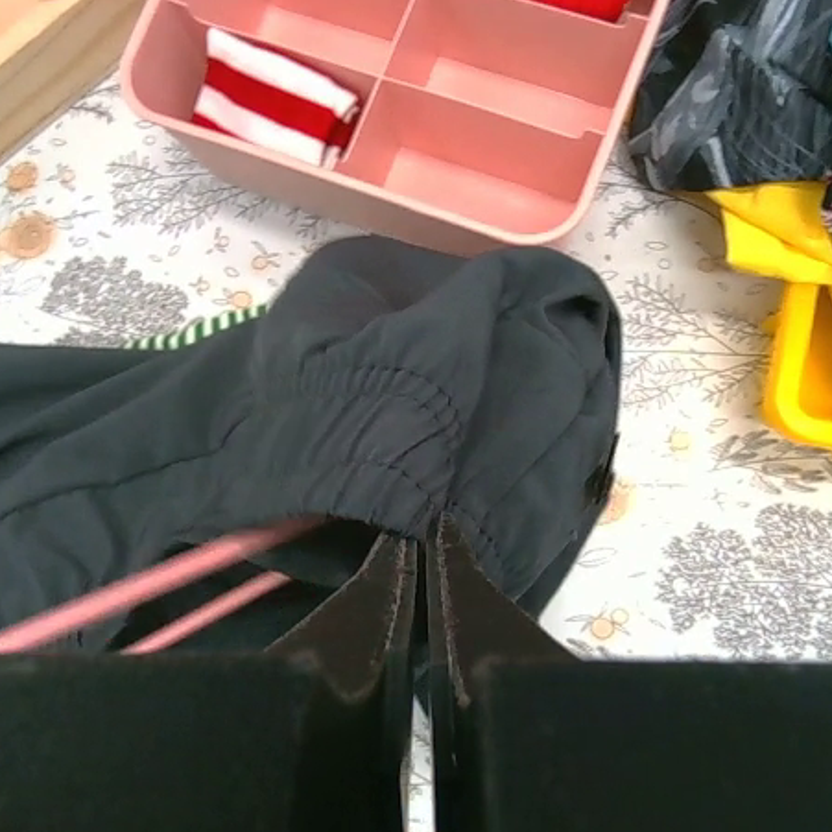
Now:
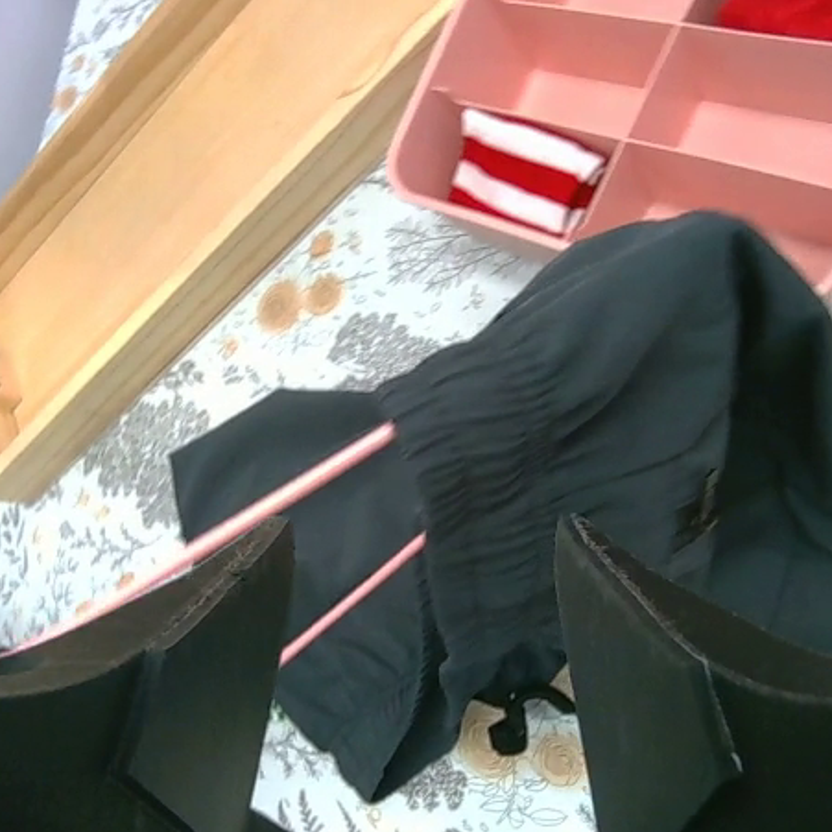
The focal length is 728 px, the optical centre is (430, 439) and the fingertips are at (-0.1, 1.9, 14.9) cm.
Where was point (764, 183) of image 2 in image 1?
[513, 130]
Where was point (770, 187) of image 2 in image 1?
[515, 134]
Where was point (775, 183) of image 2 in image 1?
[520, 130]
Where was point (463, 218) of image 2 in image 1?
[217, 143]
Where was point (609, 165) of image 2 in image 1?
[365, 103]
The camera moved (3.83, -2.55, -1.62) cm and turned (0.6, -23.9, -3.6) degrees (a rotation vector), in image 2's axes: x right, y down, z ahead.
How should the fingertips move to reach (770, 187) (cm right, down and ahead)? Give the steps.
Match in image 1: (515, 134)
Lens distortion: small
Corrected for the turn = (515, 134) rotated by (-0.6, 23.9, 3.6) degrees = (882, 113)
Disparity in x = 882 - 770 = 112 px
Pixels from centre = 882 - 430 = 452 px
Depth = (focal length × move right - pixels from centre × move ahead) / disparity = (728 × 3.83 - 452 × (-1.62)) / 112 = (2788.24 - (-732.24)) / 112 = 3520.48 / 112 = 31.4 cm
Right of the camera ≈ 14.8 cm
Down from the camera ≈ -11.0 cm
Offset = (right, down, depth) - fingertips = (14.8, -11.0, 31.4) - (-0.1, 1.9, 14.9) = (14.9, -12.9, 16.5) cm
Would closing now pinch that exact spot? no
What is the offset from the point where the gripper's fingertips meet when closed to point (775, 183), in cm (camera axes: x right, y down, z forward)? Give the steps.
Match in image 1: (520, 130)
Lens distortion: small
Corrected for the turn = (520, 130) rotated by (-0.6, 23.9, 3.6) degrees = (889, 107)
Disparity in x = 889 - 775 = 114 px
Pixels from centre = 889 - 430 = 459 px
Depth = (focal length × move right - pixels from centre × move ahead) / disparity = (728 × 3.83 - 459 × (-1.62)) / 114 = (2788.24 - (-743.58)) / 114 = 3531.82 / 114 = 31.0 cm
Right of the camera ≈ 14.9 cm
Down from the camera ≈ -11.0 cm
Offset = (right, down, depth) - fingertips = (14.9, -11.0, 31.0) - (-0.1, 1.9, 14.9) = (15.0, -12.9, 16.1) cm
Would closing now pinch that exact spot? no
